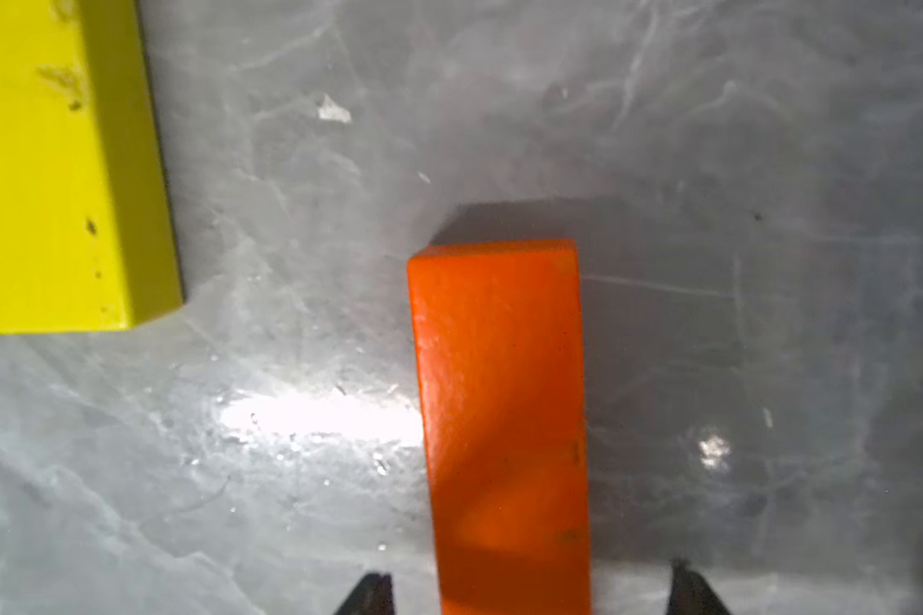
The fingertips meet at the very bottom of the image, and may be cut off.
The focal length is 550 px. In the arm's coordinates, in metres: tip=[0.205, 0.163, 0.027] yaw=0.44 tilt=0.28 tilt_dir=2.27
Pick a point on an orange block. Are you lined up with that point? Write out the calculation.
Orange block: pixel (503, 459)
Going straight down, the gripper lands at: (509, 606)
Offset right in the picture ≈ -0.001 m
Offset up in the picture ≈ 0.026 m
Picture right, in the arm's axes = (cos(yaw), sin(yaw)) = (cos(0.44), sin(0.44)) = (0.905, 0.426)
Picture up, in the arm's axes = (-sin(yaw), cos(yaw)) = (-0.426, 0.905)
Move = offset right × picture right + offset up × picture up = -0.001 × (0.905, 0.426) + 0.026 × (-0.426, 0.905) = (-0.012, 0.023) m
Target = tip + move = (0.205, 0.163) + (-0.012, 0.023) = (0.193, 0.186) m
Length of the move = √((-0.012)² + 0.023²) = 0.026 m
Lined up (within 0.02 m)? 0.026 ≥ 0.02, so no
